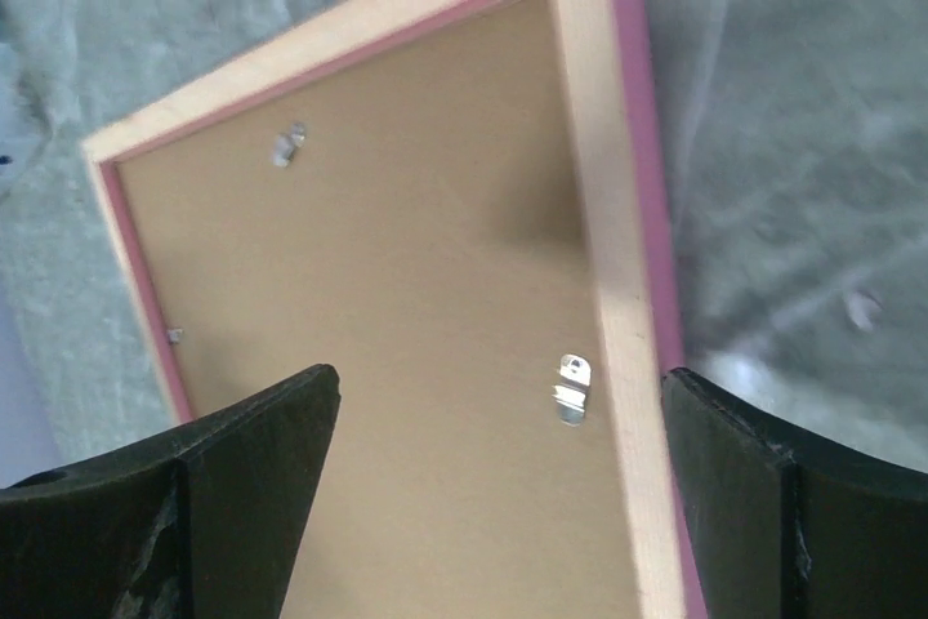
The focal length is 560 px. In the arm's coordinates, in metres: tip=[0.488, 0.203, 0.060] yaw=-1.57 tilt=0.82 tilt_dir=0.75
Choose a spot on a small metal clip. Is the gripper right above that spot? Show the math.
Small metal clip: pixel (572, 390)
Spot straight below the gripper: (578, 333)
Error right in the image ≈ -0.002 m
Error up in the image ≈ -0.021 m
Image right, in the arm's axes = (cos(yaw), sin(yaw)) = (cos(-1.57), sin(-1.57)) = (0.001, -1.000)
Image up, in the arm's axes = (-sin(yaw), cos(yaw)) = (1.000, 0.001)
Move = error right * image right + error up * image up = -0.002 * (0.001, -1.000) + (-0.021) * (1.000, 0.001) = (-0.021, 0.002) m
Target = tip + move = (0.488, 0.203) + (-0.021, 0.002) = (0.467, 0.205) m
Distance to move = sqrt((-0.021)^2 + 0.002^2) = 0.021 m
Lined up (within 0.02 m)? 0.021 >= 0.02, so no
